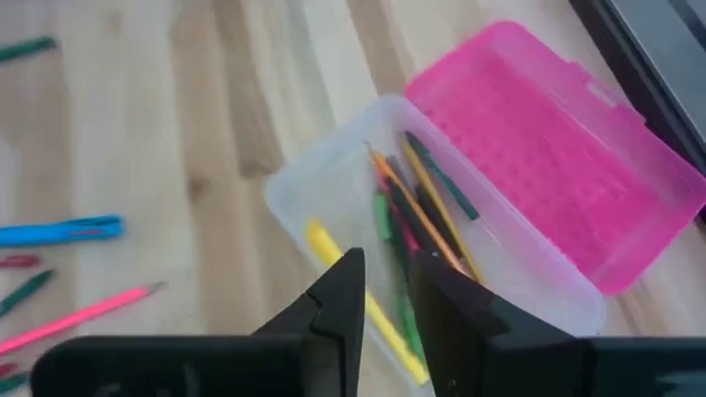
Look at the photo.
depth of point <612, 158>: 30.0 centimeters
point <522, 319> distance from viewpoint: 6.4 centimeters
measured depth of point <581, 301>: 23.7 centimeters
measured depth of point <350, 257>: 9.8 centimeters
